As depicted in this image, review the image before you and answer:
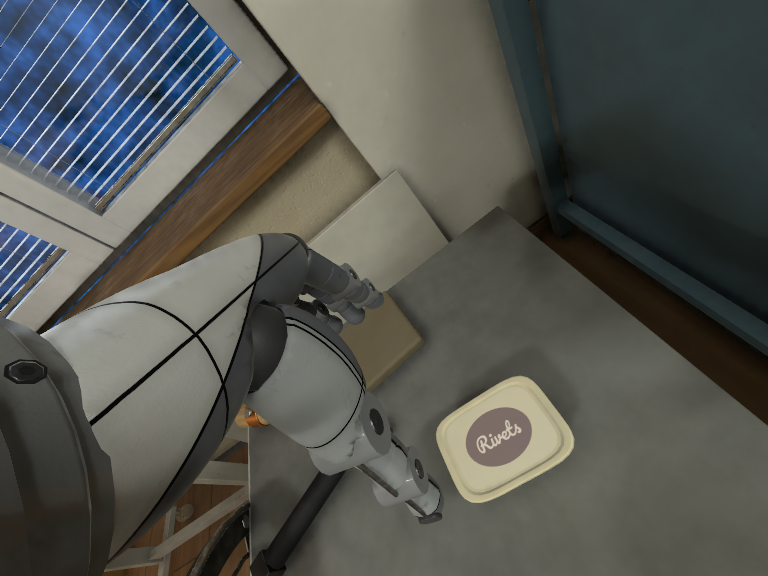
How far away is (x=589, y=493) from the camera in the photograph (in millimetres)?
325

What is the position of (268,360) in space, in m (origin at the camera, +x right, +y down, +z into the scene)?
(-0.030, 0.019, 0.080)

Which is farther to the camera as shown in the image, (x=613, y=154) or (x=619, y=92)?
(x=613, y=154)

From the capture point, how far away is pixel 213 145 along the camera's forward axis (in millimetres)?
744

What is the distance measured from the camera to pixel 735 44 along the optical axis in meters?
0.32

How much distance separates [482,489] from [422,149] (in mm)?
616

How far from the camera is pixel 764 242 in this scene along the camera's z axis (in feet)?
1.42

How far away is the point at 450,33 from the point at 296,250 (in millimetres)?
627

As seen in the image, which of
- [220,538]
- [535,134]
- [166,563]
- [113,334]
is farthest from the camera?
[166,563]

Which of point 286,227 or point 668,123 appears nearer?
point 668,123

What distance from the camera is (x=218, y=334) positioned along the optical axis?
0.219ft

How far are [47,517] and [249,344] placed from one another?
0.134 feet

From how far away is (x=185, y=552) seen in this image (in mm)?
1157

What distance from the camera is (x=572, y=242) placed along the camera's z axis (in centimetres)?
90.3

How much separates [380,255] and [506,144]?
1.298ft

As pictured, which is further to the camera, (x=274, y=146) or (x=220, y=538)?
(x=274, y=146)

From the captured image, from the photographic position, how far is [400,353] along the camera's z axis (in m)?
0.51

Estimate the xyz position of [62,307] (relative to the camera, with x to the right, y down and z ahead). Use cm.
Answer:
(-94.2, 5.7, 91.3)

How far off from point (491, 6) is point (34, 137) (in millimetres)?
1999

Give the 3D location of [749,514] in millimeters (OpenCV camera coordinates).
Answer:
(310, 192, 265)

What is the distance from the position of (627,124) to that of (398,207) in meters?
0.43

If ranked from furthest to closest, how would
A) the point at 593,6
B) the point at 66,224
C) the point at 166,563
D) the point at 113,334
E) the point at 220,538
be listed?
the point at 166,563, the point at 66,224, the point at 220,538, the point at 593,6, the point at 113,334

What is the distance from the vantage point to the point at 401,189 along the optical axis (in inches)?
27.73
